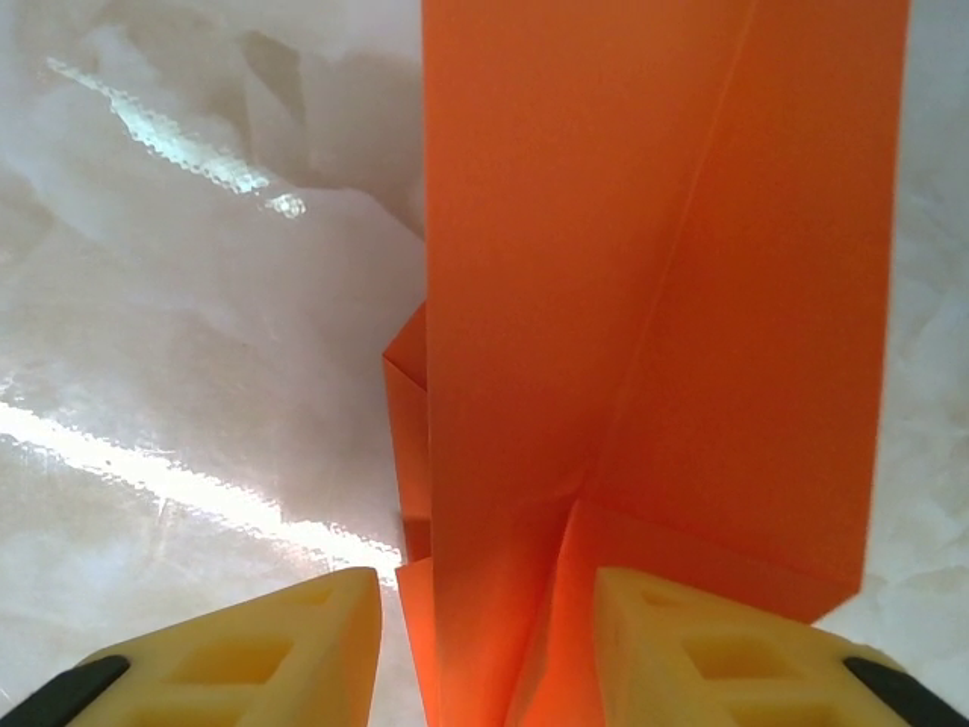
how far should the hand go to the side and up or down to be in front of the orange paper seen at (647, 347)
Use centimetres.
right by 3.0; up by 2.7
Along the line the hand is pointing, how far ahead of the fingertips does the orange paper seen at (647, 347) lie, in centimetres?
3.5
